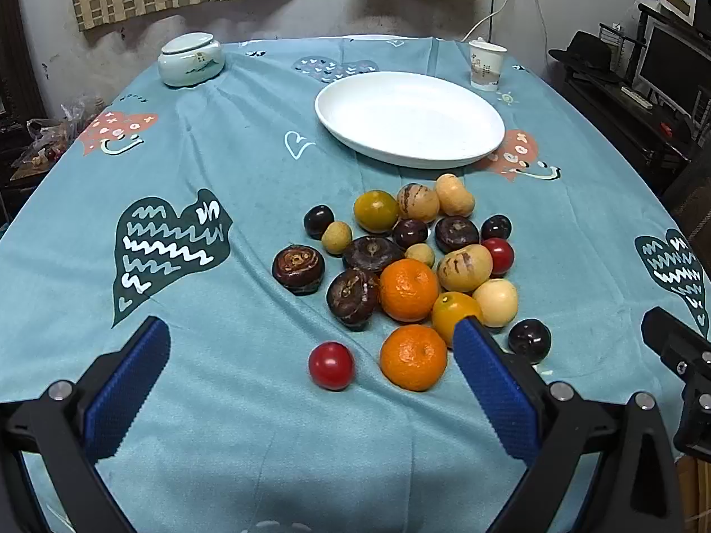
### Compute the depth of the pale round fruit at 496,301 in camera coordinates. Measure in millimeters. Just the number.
217

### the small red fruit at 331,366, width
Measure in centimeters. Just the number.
3.0

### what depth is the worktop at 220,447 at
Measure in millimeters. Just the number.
176

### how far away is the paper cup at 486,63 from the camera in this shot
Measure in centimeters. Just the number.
50.9

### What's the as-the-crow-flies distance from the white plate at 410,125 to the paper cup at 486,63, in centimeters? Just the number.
23.9

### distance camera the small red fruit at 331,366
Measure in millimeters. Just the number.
201

